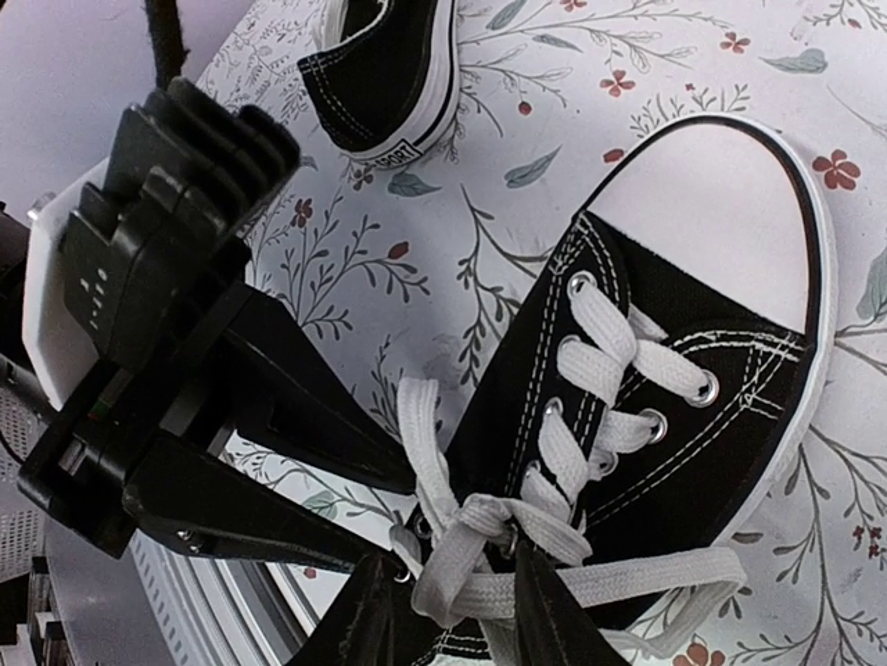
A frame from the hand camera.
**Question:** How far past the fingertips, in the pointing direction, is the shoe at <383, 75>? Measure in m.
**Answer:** 0.148

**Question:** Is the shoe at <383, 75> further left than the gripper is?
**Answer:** Yes.

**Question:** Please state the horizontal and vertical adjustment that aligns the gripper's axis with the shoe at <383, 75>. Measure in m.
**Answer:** 0.028 to the left and 0.108 up

